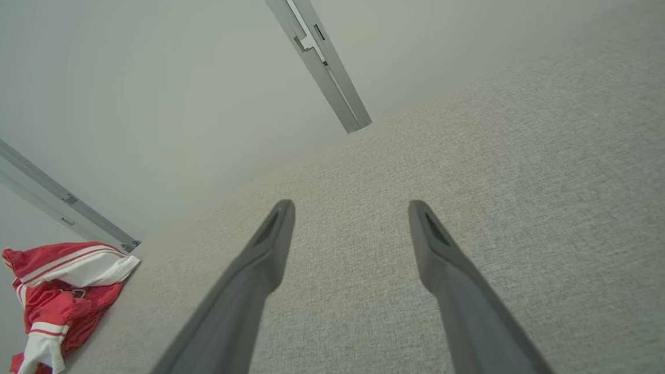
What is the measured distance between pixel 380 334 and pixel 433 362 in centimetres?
3.7

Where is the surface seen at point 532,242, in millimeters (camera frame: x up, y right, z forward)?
(-35, 126, 173)

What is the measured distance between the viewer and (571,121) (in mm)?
223

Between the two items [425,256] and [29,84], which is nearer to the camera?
[425,256]

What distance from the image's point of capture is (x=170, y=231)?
0.547 metres

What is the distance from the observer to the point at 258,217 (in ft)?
1.255

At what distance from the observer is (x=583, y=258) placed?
153 mm

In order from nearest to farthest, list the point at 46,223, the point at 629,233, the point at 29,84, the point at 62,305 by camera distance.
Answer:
1. the point at 629,233
2. the point at 62,305
3. the point at 29,84
4. the point at 46,223

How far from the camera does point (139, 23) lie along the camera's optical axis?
2.069ft

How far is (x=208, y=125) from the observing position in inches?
30.55

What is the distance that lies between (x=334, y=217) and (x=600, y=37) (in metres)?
0.357

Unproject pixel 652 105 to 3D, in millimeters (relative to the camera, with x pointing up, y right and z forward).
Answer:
(62, 241, 195)

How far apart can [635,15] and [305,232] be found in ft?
1.472

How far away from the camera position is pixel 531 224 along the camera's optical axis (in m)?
0.181

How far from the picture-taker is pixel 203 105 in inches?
29.17

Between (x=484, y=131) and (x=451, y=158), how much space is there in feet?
0.144

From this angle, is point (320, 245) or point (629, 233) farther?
point (320, 245)

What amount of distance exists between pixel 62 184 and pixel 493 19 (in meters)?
1.343

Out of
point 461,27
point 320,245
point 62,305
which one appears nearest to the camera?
point 320,245

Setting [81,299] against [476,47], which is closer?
[81,299]

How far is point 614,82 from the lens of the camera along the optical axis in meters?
0.231

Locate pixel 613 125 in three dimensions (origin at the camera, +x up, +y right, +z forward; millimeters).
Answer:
(47, 213, 201)

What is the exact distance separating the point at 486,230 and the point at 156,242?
566 mm
